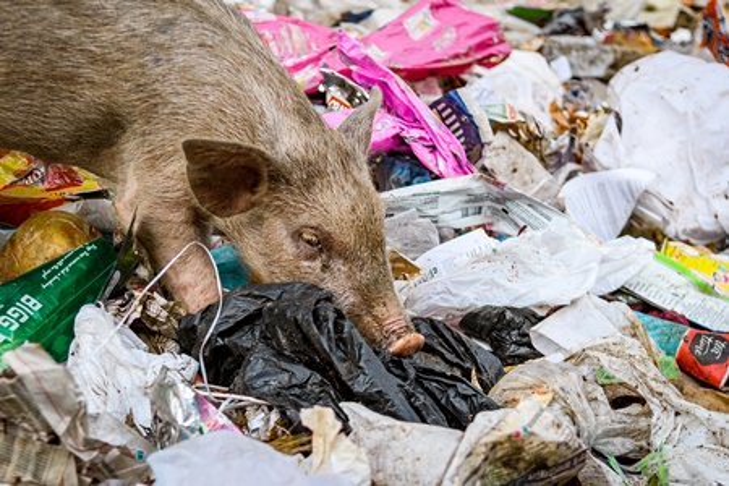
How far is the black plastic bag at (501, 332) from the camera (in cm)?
362.9
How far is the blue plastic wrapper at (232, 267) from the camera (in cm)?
383.0
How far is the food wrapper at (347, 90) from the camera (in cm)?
477.3
